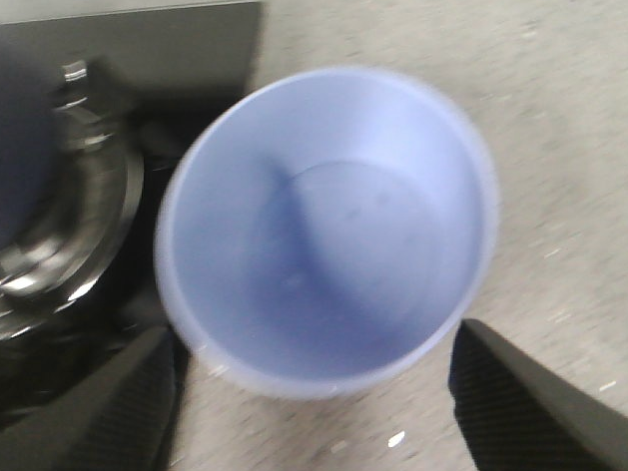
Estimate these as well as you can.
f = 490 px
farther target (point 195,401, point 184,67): Point 184,67.
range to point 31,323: 11.9 inches.
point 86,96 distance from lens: 11.9 inches.
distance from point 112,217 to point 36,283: 2.4 inches.
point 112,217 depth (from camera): 12.4 inches.
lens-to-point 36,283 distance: 12.0 inches.
